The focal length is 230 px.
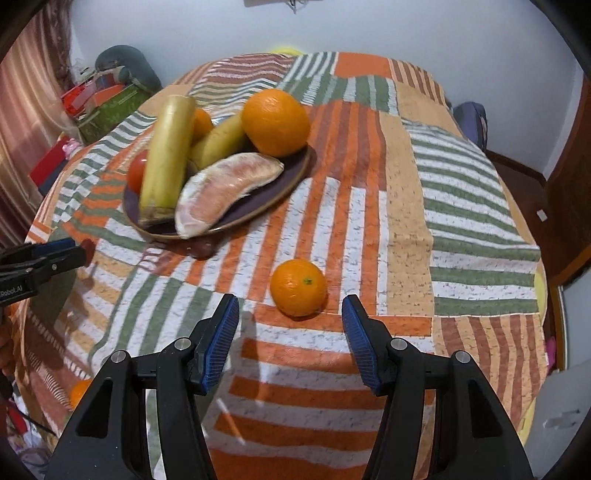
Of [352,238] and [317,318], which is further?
[352,238]

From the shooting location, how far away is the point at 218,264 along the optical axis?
0.154m

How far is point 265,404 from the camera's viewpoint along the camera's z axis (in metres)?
0.098

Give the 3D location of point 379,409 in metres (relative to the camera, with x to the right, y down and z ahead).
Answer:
(0.045, 0.081, 0.084)

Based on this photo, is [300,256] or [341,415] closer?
[341,415]

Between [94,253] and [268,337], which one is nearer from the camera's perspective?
[268,337]

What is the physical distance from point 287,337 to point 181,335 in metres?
0.067

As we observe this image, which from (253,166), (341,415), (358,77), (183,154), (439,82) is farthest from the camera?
(439,82)

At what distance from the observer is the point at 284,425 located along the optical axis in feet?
0.285

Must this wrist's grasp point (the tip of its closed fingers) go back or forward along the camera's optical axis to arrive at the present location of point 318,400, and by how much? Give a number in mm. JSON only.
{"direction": "back", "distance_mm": 33}

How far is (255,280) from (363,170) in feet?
0.435

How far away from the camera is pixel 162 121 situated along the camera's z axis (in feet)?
0.456

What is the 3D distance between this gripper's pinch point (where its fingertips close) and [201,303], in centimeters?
5.9

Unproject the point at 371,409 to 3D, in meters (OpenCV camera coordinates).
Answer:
(0.041, 0.081, 0.086)

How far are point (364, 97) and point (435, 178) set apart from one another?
0.603ft

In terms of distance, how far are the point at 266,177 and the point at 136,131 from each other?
1.125 feet

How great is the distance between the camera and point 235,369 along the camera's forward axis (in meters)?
0.116

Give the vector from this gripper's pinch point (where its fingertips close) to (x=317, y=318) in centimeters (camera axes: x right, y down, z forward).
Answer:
(1.6, 0.8, 0.3)

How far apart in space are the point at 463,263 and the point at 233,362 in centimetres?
17.0

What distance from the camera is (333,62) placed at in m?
0.367

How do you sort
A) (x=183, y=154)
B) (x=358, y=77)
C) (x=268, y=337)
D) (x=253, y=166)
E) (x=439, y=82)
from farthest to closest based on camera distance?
(x=439, y=82), (x=358, y=77), (x=253, y=166), (x=183, y=154), (x=268, y=337)

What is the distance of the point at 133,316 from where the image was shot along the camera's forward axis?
0.425 ft

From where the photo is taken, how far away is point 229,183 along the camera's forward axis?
0.550ft

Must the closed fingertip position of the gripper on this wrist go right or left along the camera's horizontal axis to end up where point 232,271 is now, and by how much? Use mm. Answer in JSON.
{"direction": "left", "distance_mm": 39}

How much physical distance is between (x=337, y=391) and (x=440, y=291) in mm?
93

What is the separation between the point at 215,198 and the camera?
0.520 ft

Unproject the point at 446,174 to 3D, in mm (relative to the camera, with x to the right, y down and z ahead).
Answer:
(158, -71, 182)
